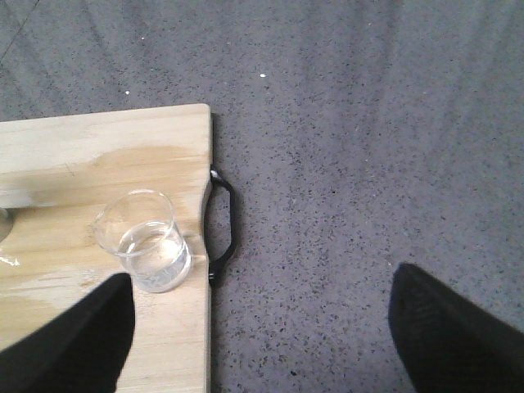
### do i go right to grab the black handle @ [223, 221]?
No

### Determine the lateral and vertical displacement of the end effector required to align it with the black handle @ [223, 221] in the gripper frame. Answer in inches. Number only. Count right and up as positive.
[-1.3, -2.8]

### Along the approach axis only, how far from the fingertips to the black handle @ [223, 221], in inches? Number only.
8.0

